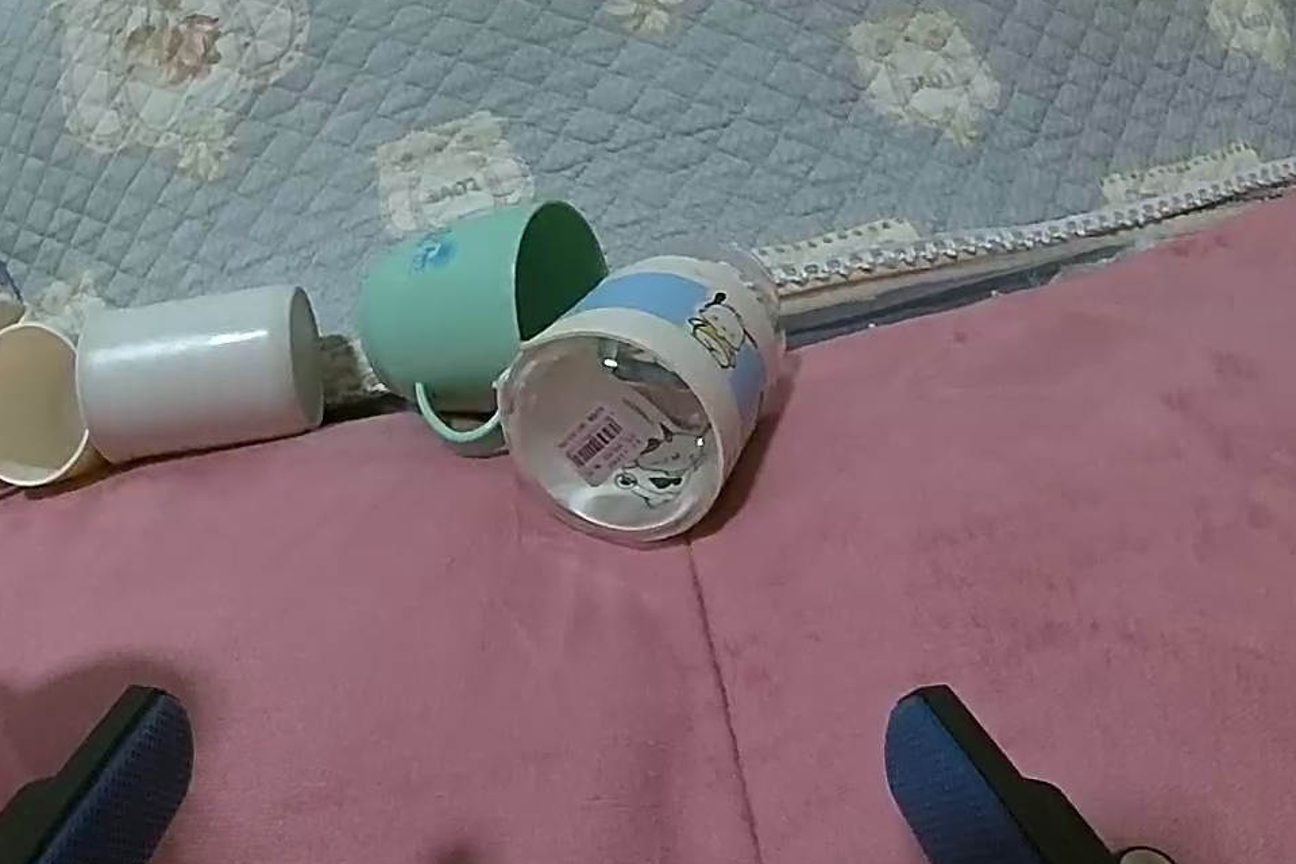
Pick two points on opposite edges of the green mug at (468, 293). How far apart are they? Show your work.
Actual span: about 10.4 cm
Opposite edges: (388, 384), (550, 201)
Span in pixels = sqrt((550 - 388)^2 + (384 - 201)^2) = 244 px
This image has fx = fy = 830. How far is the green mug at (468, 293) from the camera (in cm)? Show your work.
Distance from the camera = focal length * actual span / span in pixels = 830 * 10.4 / 244 = 35.4 cm
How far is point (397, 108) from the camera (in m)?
0.462
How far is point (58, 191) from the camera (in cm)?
49.4
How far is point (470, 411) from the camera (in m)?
0.348
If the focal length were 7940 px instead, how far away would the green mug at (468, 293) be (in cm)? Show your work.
Distance from the camera = focal length * actual span / span in pixels = 7940 * 10.4 / 244 = 338.4 cm
